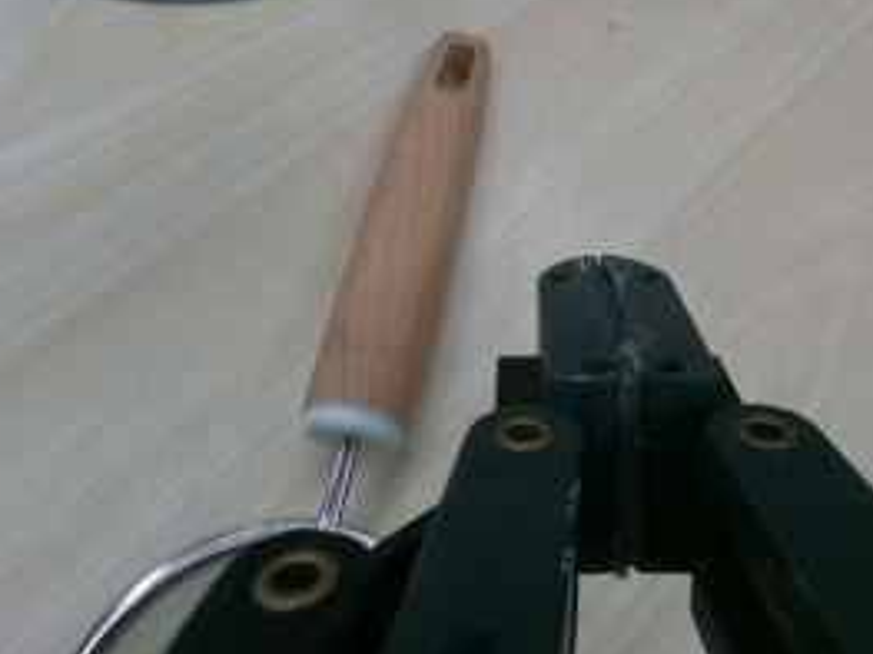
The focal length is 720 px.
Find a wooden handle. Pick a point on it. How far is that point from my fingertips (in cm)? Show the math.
Where the fingertips would meet: pixel (603, 314), depth ≈ 11.4 cm
Wooden handle: pixel (403, 230), depth ≈ 17.4 cm
Ahead = object depth - fingertip depth = 17.4 - 11.4 = 6.0 cm
Right of the fingertips ≈ -4.3 cm
Down from the fingertips ≈ -1.6 cm
Total distance = sqrt(ahead^2 + right^2 + down^2) = sqrt(6.0^2 + (-4.3)^2 + (-1.6)^2) = 7.6 cm
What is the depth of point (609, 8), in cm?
24.3
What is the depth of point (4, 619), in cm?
13.7
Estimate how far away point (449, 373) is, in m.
0.176
